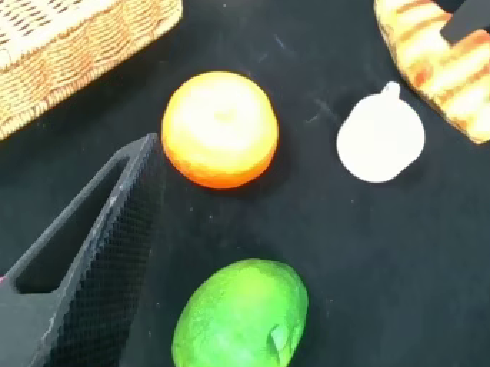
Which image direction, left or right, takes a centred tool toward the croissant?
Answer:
right
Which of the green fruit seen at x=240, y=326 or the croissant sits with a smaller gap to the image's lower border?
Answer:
the green fruit
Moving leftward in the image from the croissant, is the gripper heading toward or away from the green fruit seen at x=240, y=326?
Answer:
toward
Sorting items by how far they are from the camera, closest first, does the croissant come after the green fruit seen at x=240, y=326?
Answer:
yes
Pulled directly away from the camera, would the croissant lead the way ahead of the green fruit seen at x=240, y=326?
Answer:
yes
